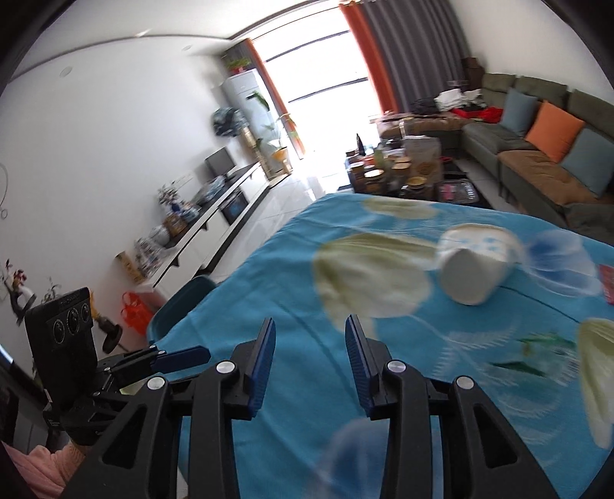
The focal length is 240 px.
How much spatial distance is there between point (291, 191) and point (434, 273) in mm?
2542

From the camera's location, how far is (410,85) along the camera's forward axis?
90.86 inches

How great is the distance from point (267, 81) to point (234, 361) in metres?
3.80

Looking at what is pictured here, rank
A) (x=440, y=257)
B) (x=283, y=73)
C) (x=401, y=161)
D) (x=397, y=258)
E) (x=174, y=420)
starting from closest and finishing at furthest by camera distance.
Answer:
(x=174, y=420)
(x=440, y=257)
(x=397, y=258)
(x=401, y=161)
(x=283, y=73)

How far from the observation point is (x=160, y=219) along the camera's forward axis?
1.75 m

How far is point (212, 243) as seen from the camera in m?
1.90

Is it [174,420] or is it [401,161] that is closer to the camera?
[174,420]

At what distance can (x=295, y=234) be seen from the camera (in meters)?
0.36

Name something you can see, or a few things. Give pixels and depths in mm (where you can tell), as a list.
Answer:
- TV cabinet [215, 215]: 1964 mm
- sofa [535, 164]
- orange-red bag [134, 311]: 1256 mm
- cup [474, 269]: 155 mm
- teal chair [180, 303]: 481 mm
- red packet [606, 284]

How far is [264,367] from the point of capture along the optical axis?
91mm

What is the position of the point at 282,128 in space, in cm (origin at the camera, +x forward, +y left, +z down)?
(299.3, 38.9, -199.4)

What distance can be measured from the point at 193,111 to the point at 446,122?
2.68 m

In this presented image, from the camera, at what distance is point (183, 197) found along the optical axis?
2.00 metres

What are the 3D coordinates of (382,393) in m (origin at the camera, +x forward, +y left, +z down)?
(0.068, -0.024, 0.042)

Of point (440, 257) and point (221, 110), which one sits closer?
point (440, 257)

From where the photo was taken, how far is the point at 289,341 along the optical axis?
0.22 m

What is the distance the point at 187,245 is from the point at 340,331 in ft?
5.80

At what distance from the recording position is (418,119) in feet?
5.44
